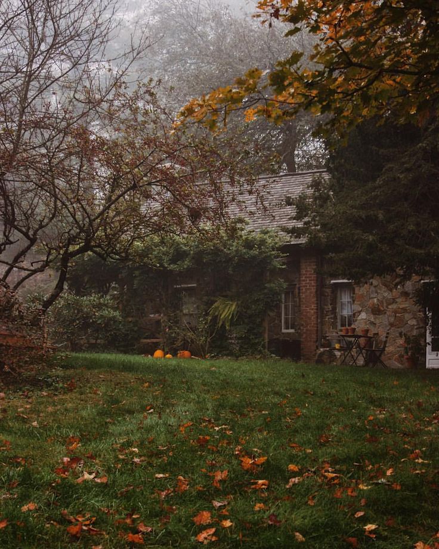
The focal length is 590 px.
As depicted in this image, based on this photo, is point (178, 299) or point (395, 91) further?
point (178, 299)

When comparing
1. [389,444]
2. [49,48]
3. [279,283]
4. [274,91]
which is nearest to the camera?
[274,91]

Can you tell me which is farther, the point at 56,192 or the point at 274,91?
the point at 56,192

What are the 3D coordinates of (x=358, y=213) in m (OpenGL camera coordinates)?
(2.50, 1.10, -10.59)

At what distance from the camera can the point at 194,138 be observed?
31.3 feet

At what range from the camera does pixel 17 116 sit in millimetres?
9180

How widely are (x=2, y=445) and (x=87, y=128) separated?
5.67 metres

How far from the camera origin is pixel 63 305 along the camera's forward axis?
54.5 feet

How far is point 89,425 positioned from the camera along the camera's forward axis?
19.5ft

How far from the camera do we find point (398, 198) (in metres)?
10.9

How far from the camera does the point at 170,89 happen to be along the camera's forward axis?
8.87 meters

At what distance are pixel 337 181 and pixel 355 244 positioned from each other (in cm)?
197

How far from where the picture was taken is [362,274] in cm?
1110

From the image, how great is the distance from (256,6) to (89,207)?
6.40m

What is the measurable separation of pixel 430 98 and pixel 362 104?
2.41ft

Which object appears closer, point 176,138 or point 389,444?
point 389,444

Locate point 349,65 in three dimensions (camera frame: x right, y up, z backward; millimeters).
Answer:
(963, 1544, -4336)

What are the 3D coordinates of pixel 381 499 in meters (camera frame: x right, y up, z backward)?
(1.11, -1.54, -4.03)

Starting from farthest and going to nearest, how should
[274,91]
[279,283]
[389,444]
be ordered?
1. [279,283]
2. [389,444]
3. [274,91]

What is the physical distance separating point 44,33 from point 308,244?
257 inches

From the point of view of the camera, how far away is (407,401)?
786cm

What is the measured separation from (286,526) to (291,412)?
3.27 meters

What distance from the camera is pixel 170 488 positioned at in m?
4.14
